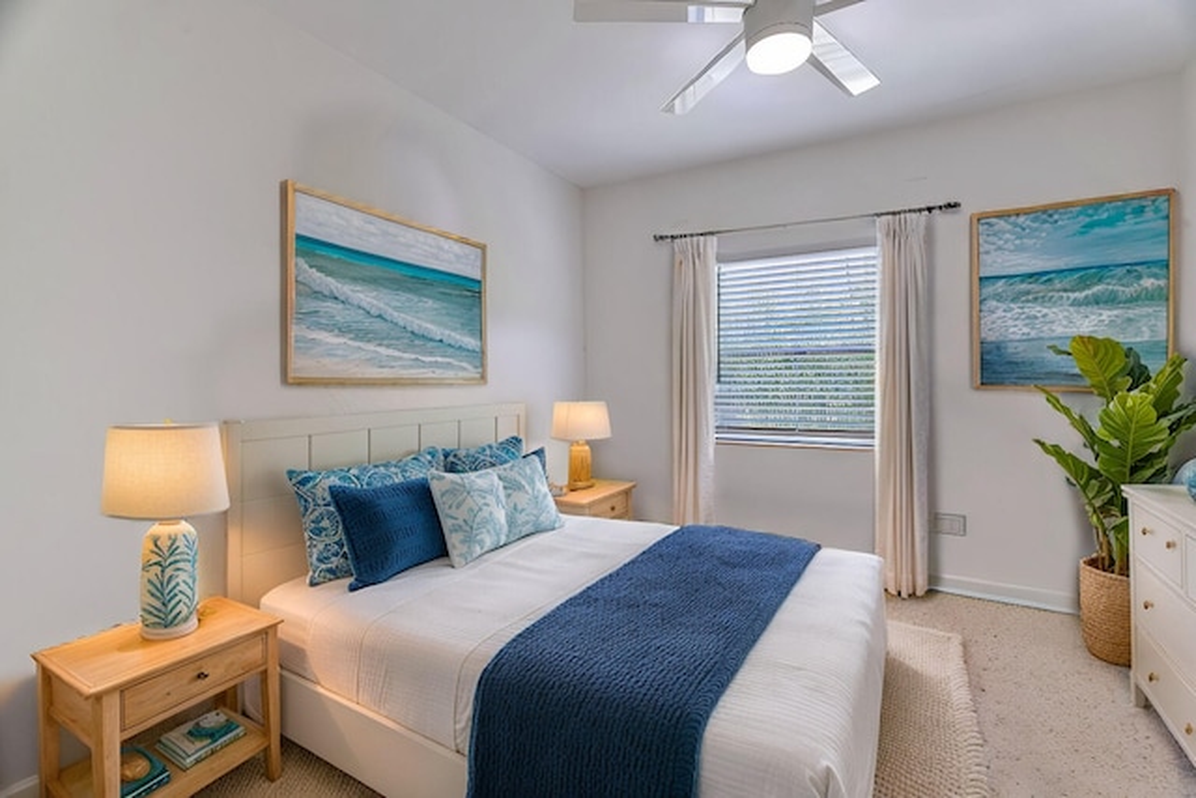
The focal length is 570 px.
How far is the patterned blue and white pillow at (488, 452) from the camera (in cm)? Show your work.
Edges: (443, 463), (523, 448)
Actual size ≈ 40.3 cm
Size in the image = √((523 - 443)² + (463 - 448)²) = 81 px
Depth = focal length · actual size / size in the image = 570 · 40.3 / 81 = 283.6 cm
